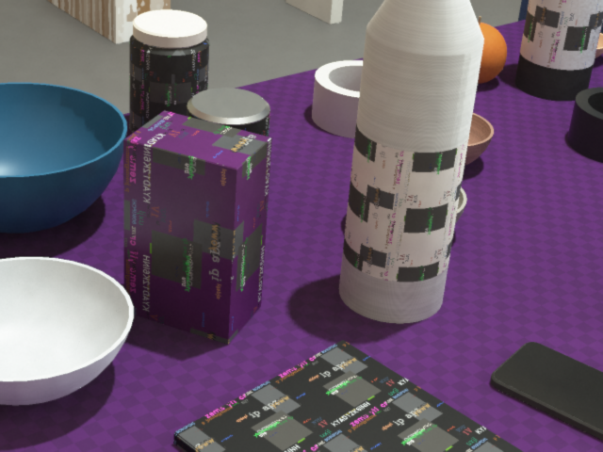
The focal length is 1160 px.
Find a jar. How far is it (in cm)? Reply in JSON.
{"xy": [166, 63], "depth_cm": 113.8}
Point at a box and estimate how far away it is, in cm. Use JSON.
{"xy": [195, 223], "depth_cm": 85.8}
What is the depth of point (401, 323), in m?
0.941
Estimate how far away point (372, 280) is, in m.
0.927
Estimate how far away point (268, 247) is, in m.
1.031
